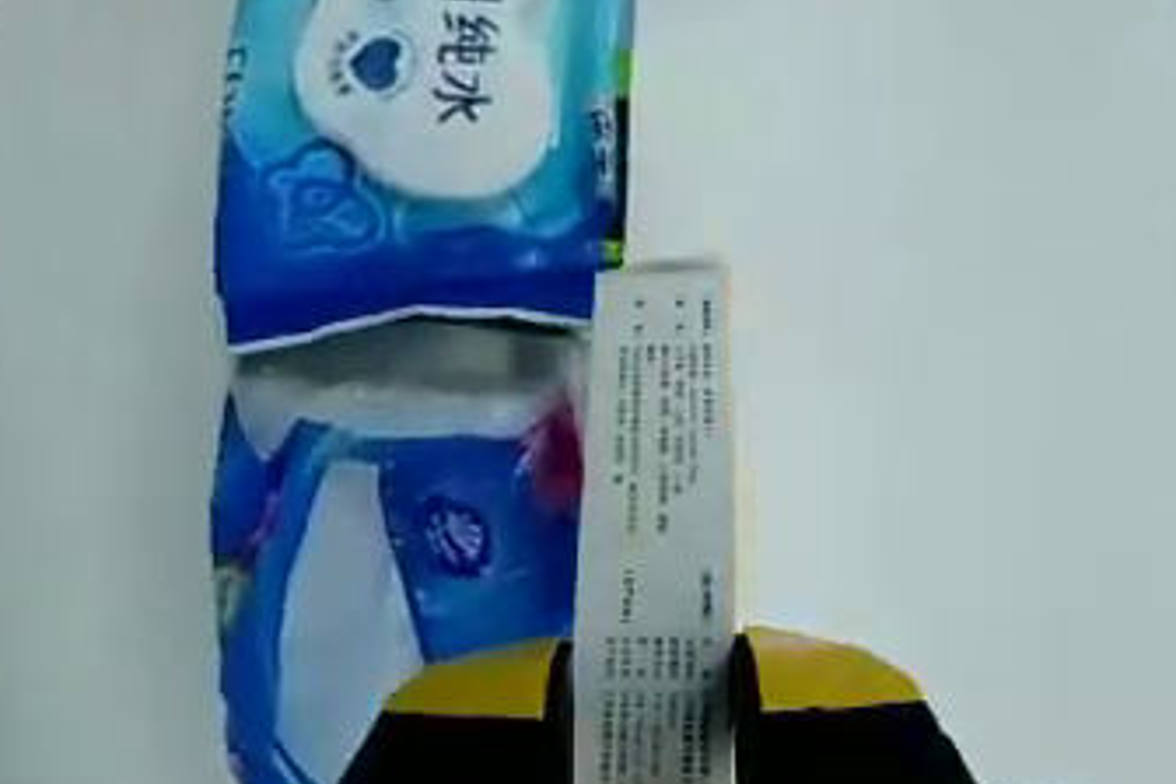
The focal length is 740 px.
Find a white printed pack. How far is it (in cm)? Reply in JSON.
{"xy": [659, 540], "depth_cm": 12.0}
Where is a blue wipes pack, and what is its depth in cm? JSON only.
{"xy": [435, 64], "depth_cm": 18.3}
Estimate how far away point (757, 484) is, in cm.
21.4
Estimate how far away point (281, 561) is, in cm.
14.2
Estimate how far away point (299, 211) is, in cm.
16.9
